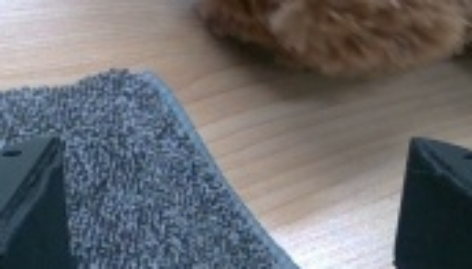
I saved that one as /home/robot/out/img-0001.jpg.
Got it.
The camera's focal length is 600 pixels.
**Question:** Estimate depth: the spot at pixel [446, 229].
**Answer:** 3.6 in

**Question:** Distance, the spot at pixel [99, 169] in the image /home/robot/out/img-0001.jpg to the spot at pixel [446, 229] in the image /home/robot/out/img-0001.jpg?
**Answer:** 4.1 in

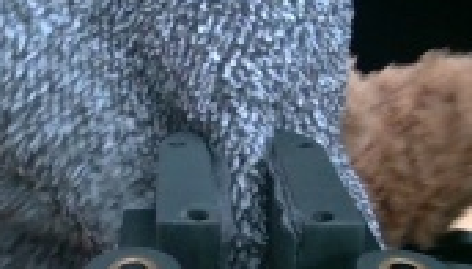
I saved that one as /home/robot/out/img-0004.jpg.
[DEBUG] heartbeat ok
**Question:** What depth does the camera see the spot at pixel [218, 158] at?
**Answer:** 4.1 in

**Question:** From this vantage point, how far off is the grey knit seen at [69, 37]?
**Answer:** 4.7 in

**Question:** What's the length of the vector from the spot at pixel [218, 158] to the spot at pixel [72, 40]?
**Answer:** 1.6 in

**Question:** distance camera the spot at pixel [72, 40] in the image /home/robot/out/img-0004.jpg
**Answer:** 4.6 in

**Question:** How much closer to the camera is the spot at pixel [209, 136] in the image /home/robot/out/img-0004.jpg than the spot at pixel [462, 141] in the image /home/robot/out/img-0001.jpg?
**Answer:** 5.9 in

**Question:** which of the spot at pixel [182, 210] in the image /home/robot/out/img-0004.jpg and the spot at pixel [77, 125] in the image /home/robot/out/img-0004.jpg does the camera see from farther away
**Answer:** the spot at pixel [77, 125] in the image /home/robot/out/img-0004.jpg

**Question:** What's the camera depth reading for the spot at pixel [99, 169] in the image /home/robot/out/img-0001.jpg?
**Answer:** 6.6 in

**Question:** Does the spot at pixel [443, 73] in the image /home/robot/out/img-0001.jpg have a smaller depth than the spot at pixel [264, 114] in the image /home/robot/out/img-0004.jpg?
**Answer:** nope

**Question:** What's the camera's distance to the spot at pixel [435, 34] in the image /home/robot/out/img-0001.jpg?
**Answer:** 8.1 in

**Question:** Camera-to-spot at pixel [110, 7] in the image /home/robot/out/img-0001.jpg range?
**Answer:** 9.7 in

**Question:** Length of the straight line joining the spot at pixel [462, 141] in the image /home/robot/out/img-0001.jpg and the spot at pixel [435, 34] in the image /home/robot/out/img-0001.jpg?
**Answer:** 2.7 in

